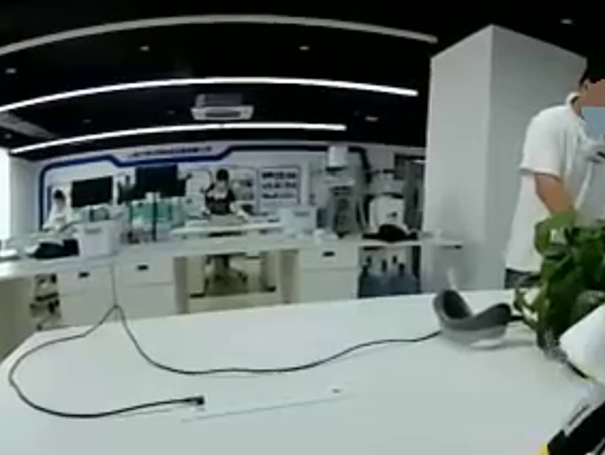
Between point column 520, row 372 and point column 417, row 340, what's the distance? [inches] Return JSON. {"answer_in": 9.4}
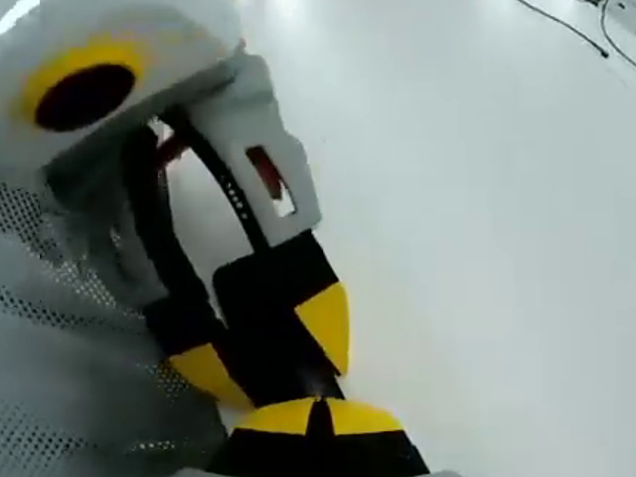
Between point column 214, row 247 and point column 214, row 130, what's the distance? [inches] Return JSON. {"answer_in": 4.1}
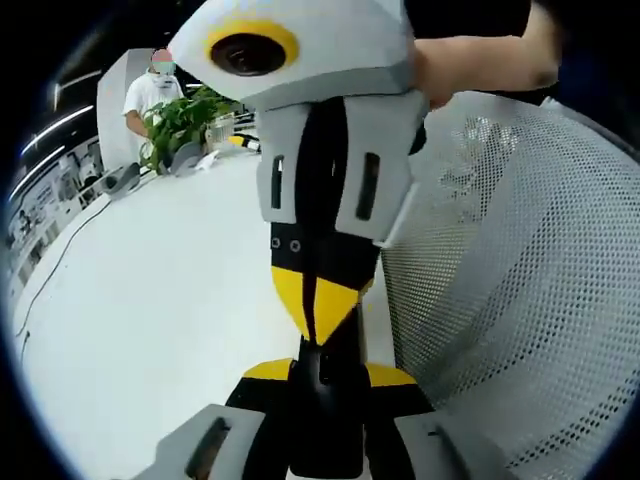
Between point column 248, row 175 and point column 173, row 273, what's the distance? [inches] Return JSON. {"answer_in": 11.4}
